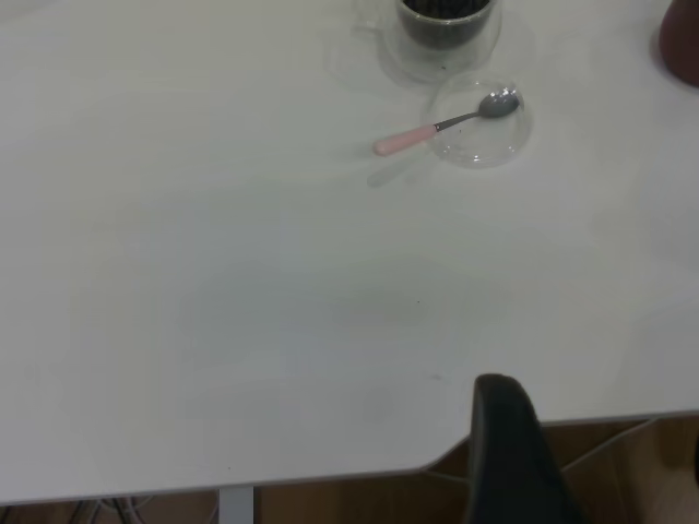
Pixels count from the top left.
**Question:** Figure out whether the point at (20, 111) or the brown floor @ (360, 504) is nearer the camera.
a. the point at (20, 111)
b. the brown floor @ (360, 504)
**Answer:** a

**Question:** Of the two, the point at (177, 349) and the point at (144, 31), which is closest to the camera?
a. the point at (144, 31)
b. the point at (177, 349)
**Answer:** b

**Question:** Can you tell how far the point at (528, 203) is from the camera?
a. 53 centimeters
b. 33 centimeters
**Answer:** a

**Question:** how far away is the point at (475, 255) from the camera in this shot
a. 51 centimeters
b. 30 centimeters
c. 149 centimeters
d. 87 centimeters
**Answer:** a

**Question:** What's the depth of the point at (306, 371) in this frame?
a. 48 centimeters
b. 213 centimeters
c. 101 centimeters
**Answer:** a

**Question:** What's the range from the camera to the point at (473, 186)?
a. 54 centimeters
b. 30 centimeters
c. 9 centimeters
d. 16 centimeters
**Answer:** a

